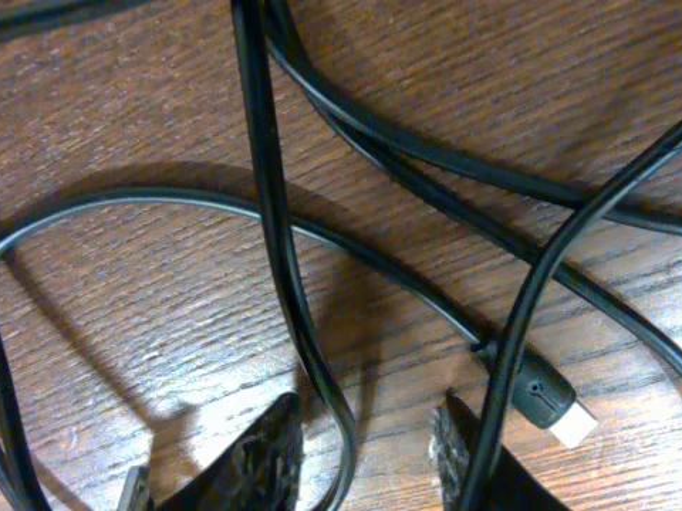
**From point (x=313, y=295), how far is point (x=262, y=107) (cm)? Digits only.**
3.6

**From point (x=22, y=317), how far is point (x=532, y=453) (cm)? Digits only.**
11.3

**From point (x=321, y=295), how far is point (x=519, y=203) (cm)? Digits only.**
4.1

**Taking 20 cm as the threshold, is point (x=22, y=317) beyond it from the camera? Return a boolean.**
false

